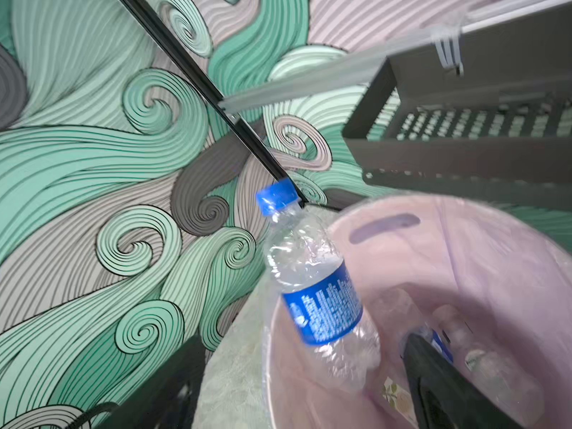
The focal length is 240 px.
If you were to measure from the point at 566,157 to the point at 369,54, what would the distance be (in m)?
0.236

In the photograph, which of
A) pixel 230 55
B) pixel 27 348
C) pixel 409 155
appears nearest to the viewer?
pixel 409 155

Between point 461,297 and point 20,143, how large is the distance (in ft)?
2.540

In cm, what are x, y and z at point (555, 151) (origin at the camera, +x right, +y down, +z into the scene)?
(14.3, -3.1, 11.8)

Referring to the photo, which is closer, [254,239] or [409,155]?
[409,155]

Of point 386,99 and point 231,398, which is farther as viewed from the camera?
point 231,398

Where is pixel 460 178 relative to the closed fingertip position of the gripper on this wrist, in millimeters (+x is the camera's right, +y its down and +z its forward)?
(125, -75, 78)

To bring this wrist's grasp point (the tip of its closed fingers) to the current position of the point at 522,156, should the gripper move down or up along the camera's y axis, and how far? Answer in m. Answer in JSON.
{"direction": "up", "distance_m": 0.081}

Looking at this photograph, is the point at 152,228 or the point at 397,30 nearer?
the point at 397,30

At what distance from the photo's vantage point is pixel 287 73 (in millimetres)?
426

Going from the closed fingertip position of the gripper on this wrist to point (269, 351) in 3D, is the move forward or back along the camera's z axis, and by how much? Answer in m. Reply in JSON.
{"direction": "forward", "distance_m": 0.155}

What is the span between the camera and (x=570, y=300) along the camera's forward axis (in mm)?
159

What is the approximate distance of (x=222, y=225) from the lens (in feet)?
2.382

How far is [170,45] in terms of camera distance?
552mm

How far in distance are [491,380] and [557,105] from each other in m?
0.294

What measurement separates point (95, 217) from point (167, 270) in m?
0.197

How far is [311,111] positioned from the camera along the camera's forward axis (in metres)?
0.477

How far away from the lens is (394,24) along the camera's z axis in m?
0.263

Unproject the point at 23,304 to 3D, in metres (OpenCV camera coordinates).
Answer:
(-0.502, 0.161, 0.505)

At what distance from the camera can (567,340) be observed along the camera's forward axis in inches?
7.18

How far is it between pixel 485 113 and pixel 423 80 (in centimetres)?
7.2

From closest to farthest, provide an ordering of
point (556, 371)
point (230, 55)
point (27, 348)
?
point (556, 371) → point (230, 55) → point (27, 348)

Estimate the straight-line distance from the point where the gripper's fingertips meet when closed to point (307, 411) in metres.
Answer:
0.207

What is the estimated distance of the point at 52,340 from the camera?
543mm

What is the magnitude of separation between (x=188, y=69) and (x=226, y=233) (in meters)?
0.409

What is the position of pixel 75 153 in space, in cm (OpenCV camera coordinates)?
(-41.4, -11.3, 50.8)

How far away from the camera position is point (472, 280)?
294 millimetres
